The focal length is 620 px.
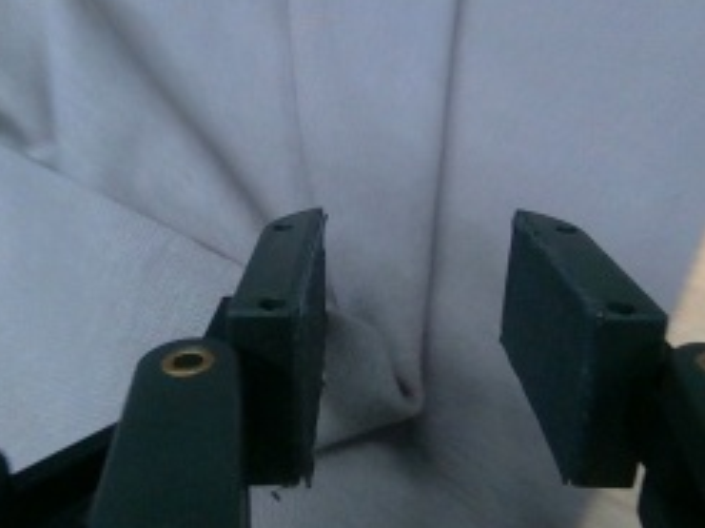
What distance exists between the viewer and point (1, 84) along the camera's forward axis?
0.527 feet

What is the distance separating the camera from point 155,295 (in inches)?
4.71

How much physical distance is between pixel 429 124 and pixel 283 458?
0.096 metres

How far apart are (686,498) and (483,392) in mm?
59

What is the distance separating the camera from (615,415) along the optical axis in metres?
0.072

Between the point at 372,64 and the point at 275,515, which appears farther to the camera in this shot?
the point at 372,64

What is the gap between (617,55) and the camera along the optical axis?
160mm

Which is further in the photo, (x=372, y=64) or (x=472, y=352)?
(x=372, y=64)

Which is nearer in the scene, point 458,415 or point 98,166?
point 458,415

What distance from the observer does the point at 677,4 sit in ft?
0.553

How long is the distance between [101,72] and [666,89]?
14.4cm

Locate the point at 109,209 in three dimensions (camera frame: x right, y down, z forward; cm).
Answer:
(-5.3, -1.2, 13.6)

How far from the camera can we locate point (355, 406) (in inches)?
4.01

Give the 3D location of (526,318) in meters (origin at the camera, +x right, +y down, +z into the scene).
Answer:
(0.026, 0.008, 0.092)

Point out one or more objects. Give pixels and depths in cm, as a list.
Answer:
- cloth [109, 278]: 12.3 cm

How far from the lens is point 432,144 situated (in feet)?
0.475

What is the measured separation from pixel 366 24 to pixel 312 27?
0.015 m

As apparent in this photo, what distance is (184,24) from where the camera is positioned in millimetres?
171
